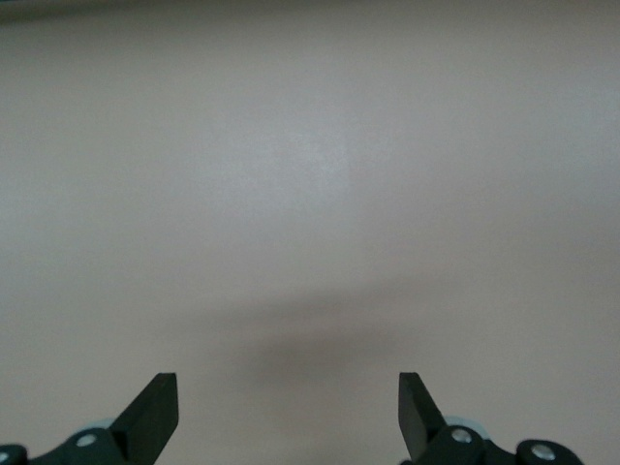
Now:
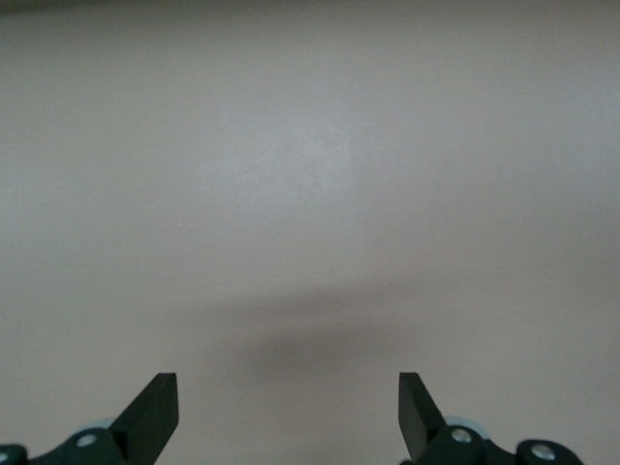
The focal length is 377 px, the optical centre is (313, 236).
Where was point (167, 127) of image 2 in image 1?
[165, 133]
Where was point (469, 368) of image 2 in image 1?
[468, 368]
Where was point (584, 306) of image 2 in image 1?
[582, 305]
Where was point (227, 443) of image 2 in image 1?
[228, 445]
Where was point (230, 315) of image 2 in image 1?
[229, 318]
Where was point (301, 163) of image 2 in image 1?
[298, 166]
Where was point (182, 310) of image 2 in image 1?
[182, 314]
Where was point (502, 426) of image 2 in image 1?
[502, 426]
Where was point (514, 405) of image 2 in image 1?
[514, 405]
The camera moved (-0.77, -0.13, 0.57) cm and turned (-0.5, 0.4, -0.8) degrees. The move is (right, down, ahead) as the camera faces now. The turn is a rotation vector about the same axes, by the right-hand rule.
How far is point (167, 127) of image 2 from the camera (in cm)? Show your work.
Same point in image 1: (165, 133)
Lens distortion: small
Corrected for the turn = (165, 133) rotated by (0.5, -0.4, 0.8) degrees = (163, 127)
Shift in x = 163 - 167 = -4 px, too small to triangulate
Depth: about 55.0 cm
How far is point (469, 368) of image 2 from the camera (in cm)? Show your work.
Same point in image 1: (468, 368)
Lens distortion: small
Corrected for the turn = (468, 368) rotated by (0.5, -0.4, 0.8) degrees = (463, 366)
Shift in x = 463 - 469 = -6 px, too small to triangulate
Depth: about 58.3 cm
